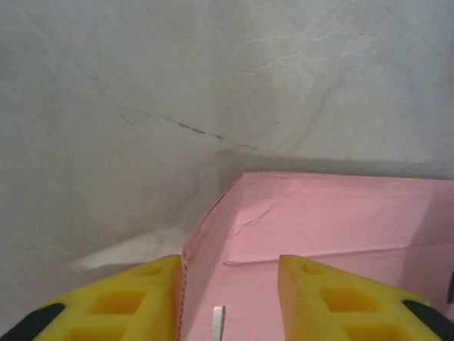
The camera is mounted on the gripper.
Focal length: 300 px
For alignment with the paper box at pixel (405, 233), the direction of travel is right.
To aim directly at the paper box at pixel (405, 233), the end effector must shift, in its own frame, down.
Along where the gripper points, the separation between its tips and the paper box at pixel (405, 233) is 0.053 m.
